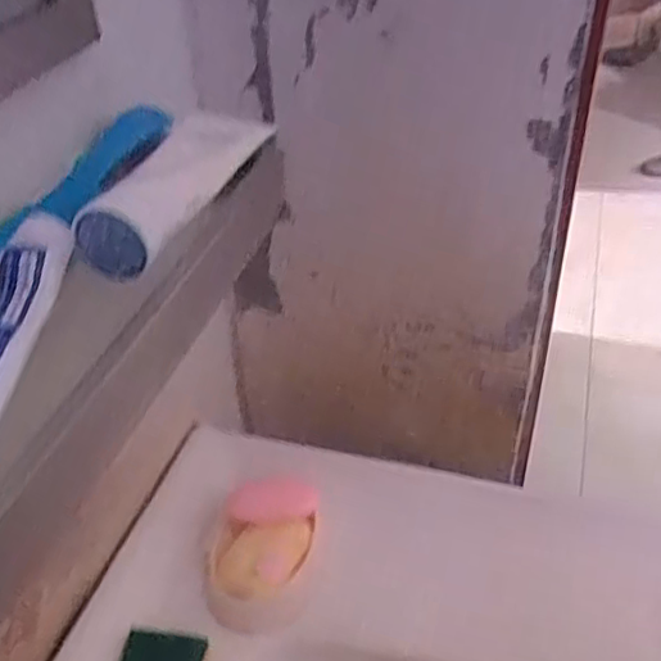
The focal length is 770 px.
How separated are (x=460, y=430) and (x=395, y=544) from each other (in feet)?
0.503

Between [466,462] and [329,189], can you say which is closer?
[329,189]

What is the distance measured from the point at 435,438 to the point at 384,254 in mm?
216

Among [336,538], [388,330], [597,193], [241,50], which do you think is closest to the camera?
[241,50]

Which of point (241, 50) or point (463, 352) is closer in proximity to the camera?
point (241, 50)

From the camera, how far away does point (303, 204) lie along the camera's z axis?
64.8 centimetres

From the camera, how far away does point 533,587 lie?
64.2cm

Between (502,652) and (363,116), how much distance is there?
0.434m

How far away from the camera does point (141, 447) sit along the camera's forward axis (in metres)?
0.663

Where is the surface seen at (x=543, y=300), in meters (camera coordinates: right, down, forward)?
(0.179, -0.025, 0.648)

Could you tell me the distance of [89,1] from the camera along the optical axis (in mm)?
444

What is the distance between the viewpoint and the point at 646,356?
71.15 inches

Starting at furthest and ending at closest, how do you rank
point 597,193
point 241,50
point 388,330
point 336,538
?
point 597,193 → point 388,330 → point 336,538 → point 241,50

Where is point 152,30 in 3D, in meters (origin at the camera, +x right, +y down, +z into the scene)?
(-0.132, -0.222, 0.574)

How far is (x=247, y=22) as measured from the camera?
0.564 meters

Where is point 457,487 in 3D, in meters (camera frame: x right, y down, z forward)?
(0.111, 0.137, 0.669)

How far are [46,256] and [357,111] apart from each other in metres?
0.307

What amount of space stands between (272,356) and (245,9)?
0.335m

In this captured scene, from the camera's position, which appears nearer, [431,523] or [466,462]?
[431,523]

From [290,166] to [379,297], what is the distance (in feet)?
0.466

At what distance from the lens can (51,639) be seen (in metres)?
0.541

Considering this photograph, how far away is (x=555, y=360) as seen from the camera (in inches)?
70.77

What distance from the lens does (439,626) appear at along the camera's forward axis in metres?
0.611
